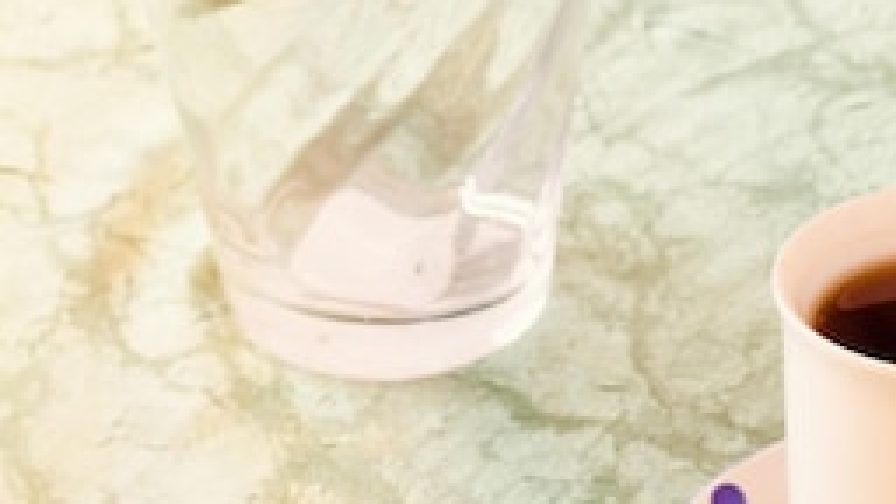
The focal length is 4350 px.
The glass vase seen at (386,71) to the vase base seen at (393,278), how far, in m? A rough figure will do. approx. 0.06 m
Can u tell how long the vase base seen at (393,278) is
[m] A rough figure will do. approx. 0.09 m
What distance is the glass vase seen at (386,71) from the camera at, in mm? approx. 1188 mm
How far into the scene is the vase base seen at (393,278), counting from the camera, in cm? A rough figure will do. approx. 120 cm
